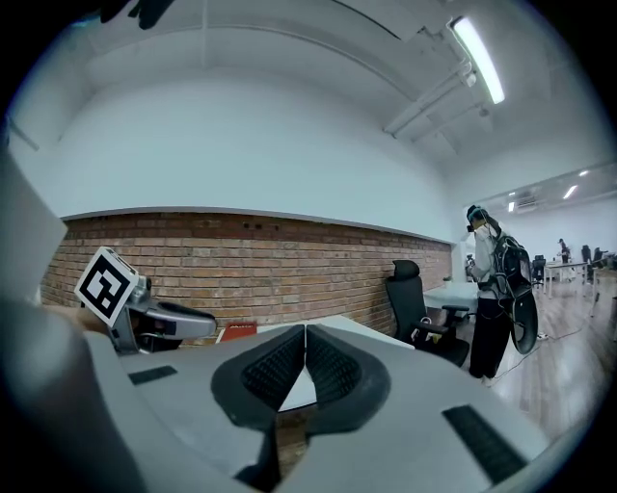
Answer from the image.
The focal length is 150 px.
The distance between the lens and the point at <360, 237> is 1139 millimetres.
The distance between the lens and the point at <408, 268> is 1079 millimetres.
The distance between the lens and the point at <423, 335> is 671 millimetres.
The distance between the lens and the point at <228, 289> is 749 millimetres.
The distance between the lens and the point at <274, 233> is 889 millimetres.
The distance between the lens and the point at <228, 174> is 700 millimetres.
